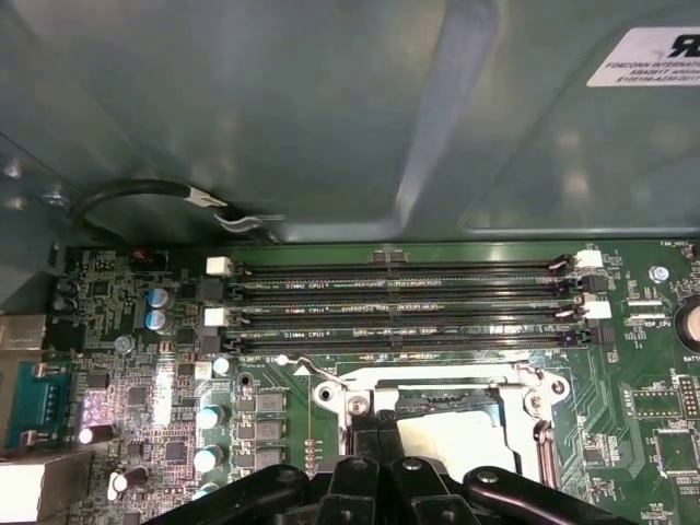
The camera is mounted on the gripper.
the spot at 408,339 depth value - 7.0 inches
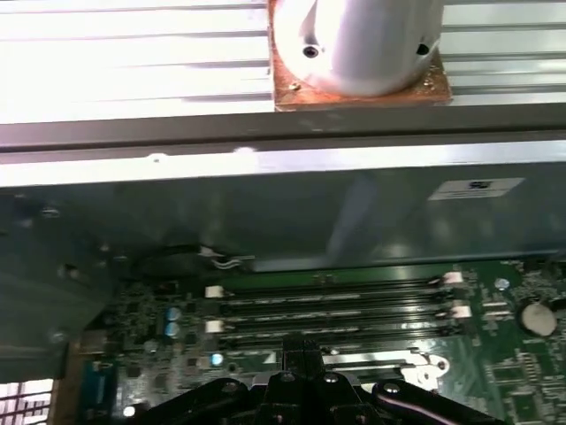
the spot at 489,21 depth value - 13.4 inches
